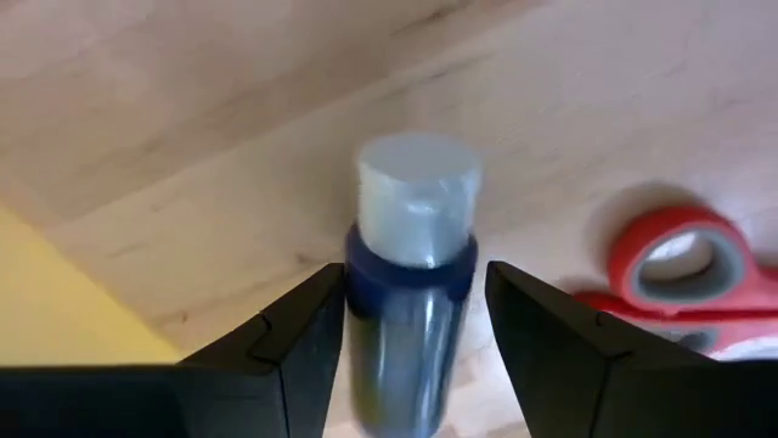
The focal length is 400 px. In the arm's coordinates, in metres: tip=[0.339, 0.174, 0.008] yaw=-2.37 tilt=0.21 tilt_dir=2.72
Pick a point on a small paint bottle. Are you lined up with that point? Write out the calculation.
Small paint bottle: pixel (407, 274)
Spot straight below the gripper: (425, 283)
Offset right in the image ≈ -0.007 m
Offset up in the image ≈ 0.013 m
Image right, in the arm's axes = (cos(yaw), sin(yaw)) = (cos(-2.37), sin(-2.37)) = (-0.717, -0.697)
Image up, in the arm's axes = (-sin(yaw), cos(yaw)) = (0.697, -0.717)
Move = offset right · image right + offset up · image up = -0.007 · (-0.717, -0.697) + 0.013 · (0.697, -0.717) = (0.014, -0.004) m
Goal = tip + move = (0.339, 0.174) + (0.014, -0.004) = (0.353, 0.170) m
Distance to move = √(0.014² + (-0.004)²) = 0.015 m
Lined up (within 0.02 m)? 0.015 < 0.02, so yes
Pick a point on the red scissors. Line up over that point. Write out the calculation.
Red scissors: pixel (681, 268)
Spot straight below the gripper: (425, 283)
Offset right in the image ≈ 0.094 m
Offset up in the image ≈ -0.014 m (measured in the arm's xy plane; from this camera angle, the point appears above the landing spot)
Image right, in the arm's axes = (cos(yaw), sin(yaw)) = (cos(-2.37), sin(-2.37)) = (-0.717, -0.697)
Image up, in the arm's axes = (-sin(yaw), cos(yaw)) = (0.697, -0.717)
Move = offset right · image right + offset up · image up = 0.094 · (-0.717, -0.697) + (-0.014) · (0.697, -0.717) = (-0.077, -0.055) m
Goal = tip + move = (0.339, 0.174) + (-0.077, -0.055) = (0.262, 0.119) m
Distance to move = √((-0.077)² + (-0.055)²) = 0.095 m
Lined up before moving (within 0.02 m)? 0.095 ≥ 0.02, so no
